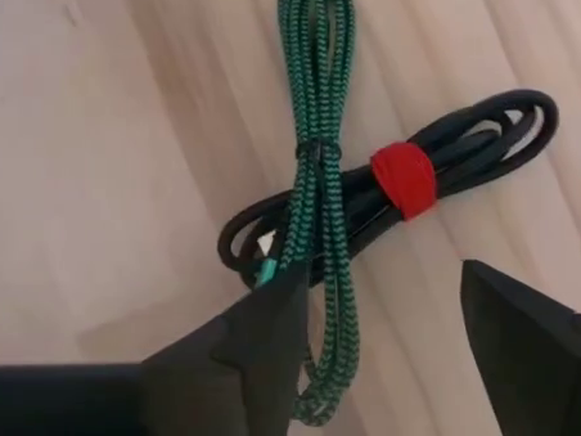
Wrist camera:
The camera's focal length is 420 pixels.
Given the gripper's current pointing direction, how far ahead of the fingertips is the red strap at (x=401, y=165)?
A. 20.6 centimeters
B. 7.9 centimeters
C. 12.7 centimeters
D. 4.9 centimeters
D. 4.9 centimeters
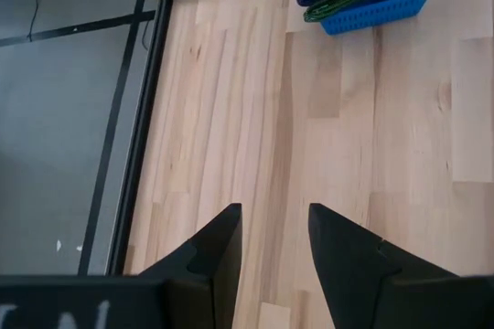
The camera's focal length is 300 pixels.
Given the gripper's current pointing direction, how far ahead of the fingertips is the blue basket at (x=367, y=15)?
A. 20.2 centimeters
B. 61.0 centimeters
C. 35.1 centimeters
C. 35.1 centimeters
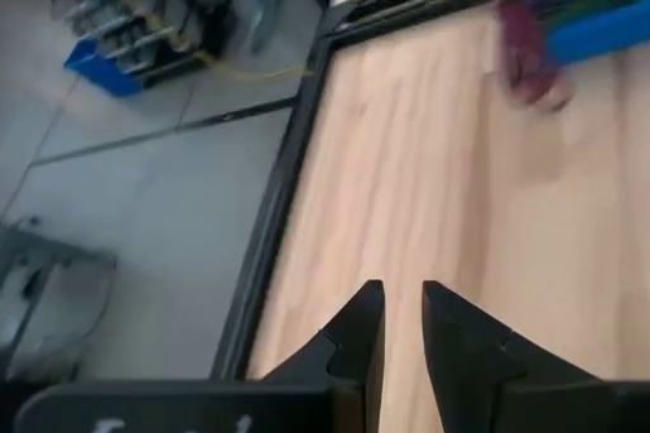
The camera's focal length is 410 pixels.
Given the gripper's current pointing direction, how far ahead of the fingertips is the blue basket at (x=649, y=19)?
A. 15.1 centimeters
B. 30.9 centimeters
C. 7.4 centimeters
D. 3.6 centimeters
B. 30.9 centimeters
